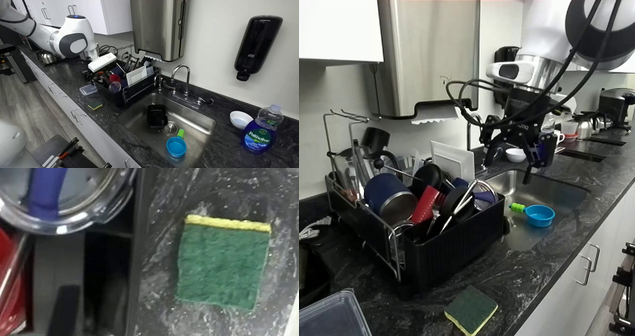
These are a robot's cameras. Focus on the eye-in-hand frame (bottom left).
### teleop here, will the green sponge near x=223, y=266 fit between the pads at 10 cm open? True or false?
true

